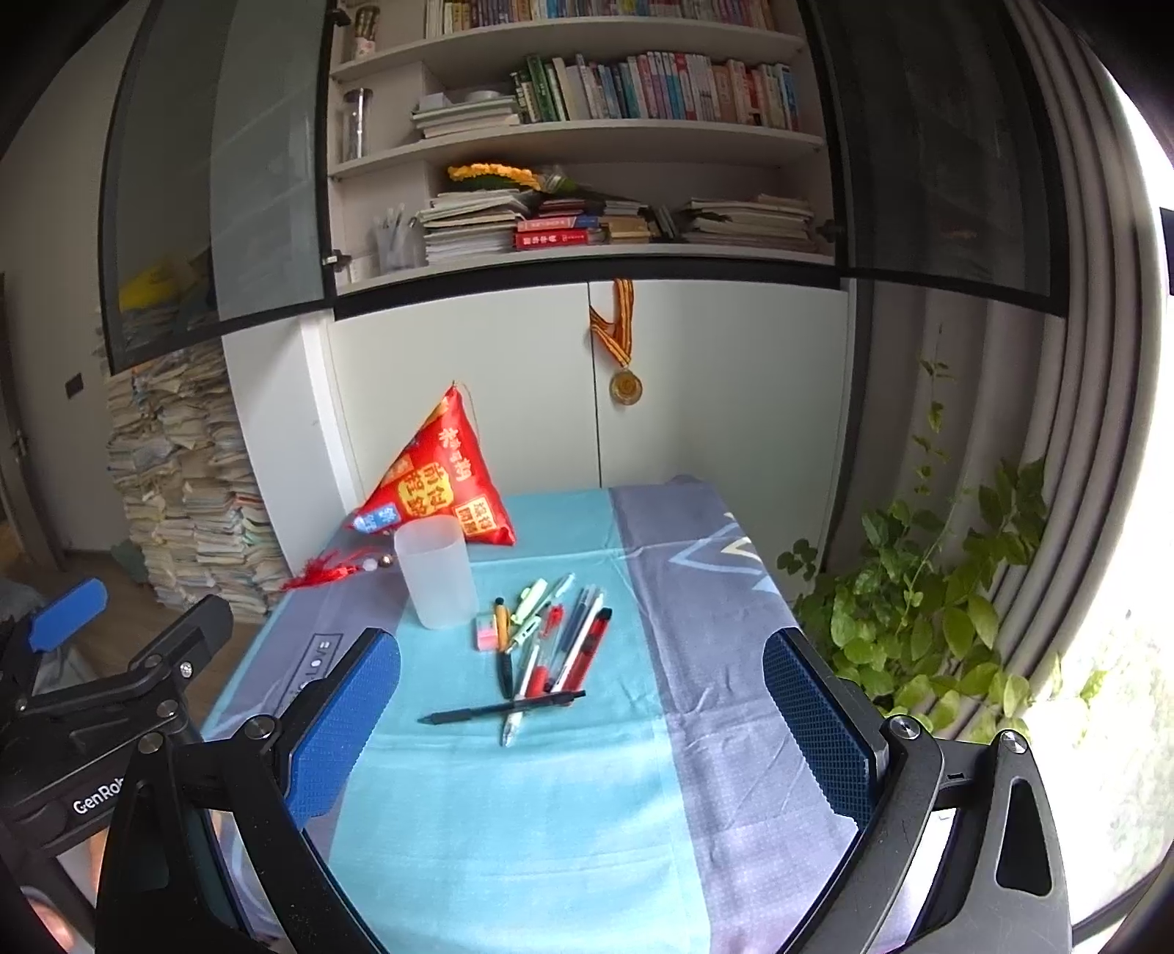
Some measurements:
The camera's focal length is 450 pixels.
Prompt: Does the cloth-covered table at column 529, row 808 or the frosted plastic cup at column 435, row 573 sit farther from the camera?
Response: the frosted plastic cup

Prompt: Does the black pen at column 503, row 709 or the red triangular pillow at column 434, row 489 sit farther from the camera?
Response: the red triangular pillow

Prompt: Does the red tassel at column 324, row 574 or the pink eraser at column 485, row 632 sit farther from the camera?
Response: the red tassel

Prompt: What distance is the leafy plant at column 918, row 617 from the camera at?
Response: ~50.9 cm

